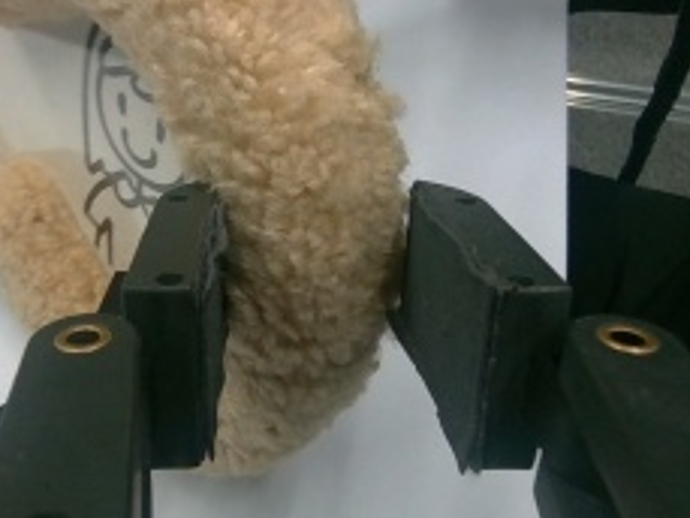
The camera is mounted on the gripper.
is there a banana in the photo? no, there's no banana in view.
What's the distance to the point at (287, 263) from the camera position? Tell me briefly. The scene depth at the point at (287, 263) is 0.103 m.
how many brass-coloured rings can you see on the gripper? two brass-coloured rings
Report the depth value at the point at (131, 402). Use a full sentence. The distance between the lens and the point at (131, 402) is 0.062 m.
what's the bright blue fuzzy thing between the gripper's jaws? the fuzzy thing between the jaws is actually tan, not blue.
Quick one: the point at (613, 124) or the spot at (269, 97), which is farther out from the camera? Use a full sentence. Of the two, the spot at (269, 97) and the point at (613, 124), the farther is the point at (613, 124).
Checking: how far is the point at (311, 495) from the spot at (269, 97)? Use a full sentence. The vector from the point at (311, 495) to the spot at (269, 97) has a length of 0.103 m.
